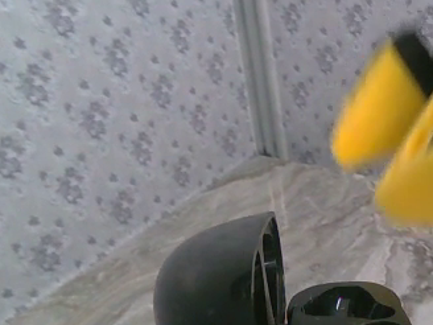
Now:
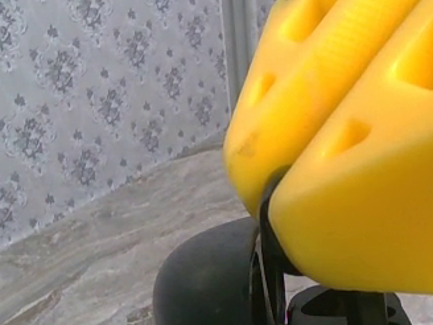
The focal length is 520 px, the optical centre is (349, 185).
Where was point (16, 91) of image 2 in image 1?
[55, 143]
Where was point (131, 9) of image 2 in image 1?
[154, 55]
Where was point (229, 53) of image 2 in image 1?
[249, 84]
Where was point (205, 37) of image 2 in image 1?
[225, 72]
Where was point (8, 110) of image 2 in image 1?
[49, 161]
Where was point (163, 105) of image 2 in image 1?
[190, 141]
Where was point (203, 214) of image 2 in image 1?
hidden
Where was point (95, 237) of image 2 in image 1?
[136, 273]
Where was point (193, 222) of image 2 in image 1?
hidden
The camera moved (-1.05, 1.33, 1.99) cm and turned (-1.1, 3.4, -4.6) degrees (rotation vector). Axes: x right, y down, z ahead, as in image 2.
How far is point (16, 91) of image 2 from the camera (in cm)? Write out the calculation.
Match in image 1: (55, 143)
Lens distortion: too large to triangulate
Depth by eye ~ 57.5 cm
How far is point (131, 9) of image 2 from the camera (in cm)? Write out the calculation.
Match in image 1: (154, 55)
Lens distortion: small
Corrected for the turn = (154, 55) rotated by (1.1, -3.4, 4.6) degrees = (129, 24)
Parallax in y = 24 - 9 = 15 px
Pixels from centre = 24 - 185 = -161 px
Depth = (focal length * move down - pixels from centre * move ahead) / parallax = (520 * 1.33 - (-161) * 1.99) / 15 = (691.6 - (-320.39)) / 15 = 1011.99 / 15 = 67.5 cm
